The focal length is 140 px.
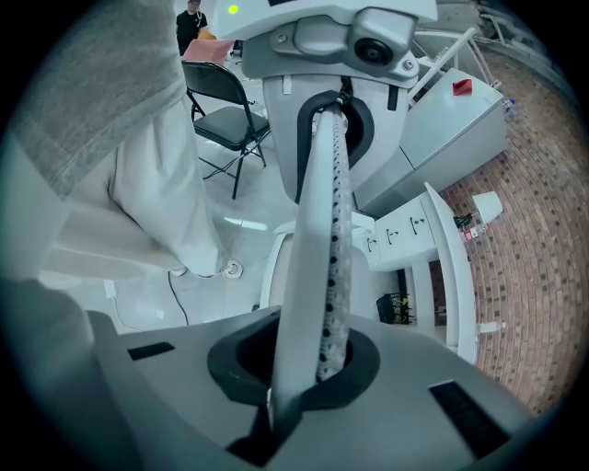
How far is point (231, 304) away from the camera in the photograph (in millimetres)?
716

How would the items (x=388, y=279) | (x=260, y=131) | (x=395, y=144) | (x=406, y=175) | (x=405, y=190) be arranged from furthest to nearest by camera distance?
1. (x=388, y=279)
2. (x=405, y=190)
3. (x=406, y=175)
4. (x=260, y=131)
5. (x=395, y=144)

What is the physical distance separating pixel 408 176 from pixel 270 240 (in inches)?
45.56

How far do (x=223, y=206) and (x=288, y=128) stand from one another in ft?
3.167

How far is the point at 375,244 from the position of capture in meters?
0.968

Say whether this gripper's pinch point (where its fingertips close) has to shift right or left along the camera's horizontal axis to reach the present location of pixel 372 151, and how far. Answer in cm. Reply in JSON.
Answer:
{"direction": "right", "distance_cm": 5.7}

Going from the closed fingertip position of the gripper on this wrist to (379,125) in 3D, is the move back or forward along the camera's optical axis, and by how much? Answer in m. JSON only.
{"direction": "back", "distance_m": 0.043}

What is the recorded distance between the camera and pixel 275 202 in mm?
1048

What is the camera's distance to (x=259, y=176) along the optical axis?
1.084 meters

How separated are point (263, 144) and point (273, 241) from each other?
1.018m

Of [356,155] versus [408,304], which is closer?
[356,155]

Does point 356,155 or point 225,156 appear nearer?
point 356,155

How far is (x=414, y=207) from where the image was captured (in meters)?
0.695

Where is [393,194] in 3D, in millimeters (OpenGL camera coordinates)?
(862, 371, -1074)

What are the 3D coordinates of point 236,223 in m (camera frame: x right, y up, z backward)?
(-0.410, 0.086, -0.886)

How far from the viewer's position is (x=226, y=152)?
1045 millimetres

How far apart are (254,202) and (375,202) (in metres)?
1.102

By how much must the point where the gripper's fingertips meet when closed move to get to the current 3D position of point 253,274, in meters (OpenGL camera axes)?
(-0.263, -0.187, -0.713)

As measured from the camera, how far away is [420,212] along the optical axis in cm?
65.6

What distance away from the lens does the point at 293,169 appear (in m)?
0.102

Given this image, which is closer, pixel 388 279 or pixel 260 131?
pixel 260 131

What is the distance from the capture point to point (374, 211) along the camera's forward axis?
1352 mm

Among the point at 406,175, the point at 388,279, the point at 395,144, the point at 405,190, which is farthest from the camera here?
the point at 388,279

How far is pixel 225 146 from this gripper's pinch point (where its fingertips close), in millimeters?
866

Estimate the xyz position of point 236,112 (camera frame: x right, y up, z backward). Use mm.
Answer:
(-414, 848, -724)

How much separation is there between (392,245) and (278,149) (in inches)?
38.89

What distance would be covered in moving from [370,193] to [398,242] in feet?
2.072
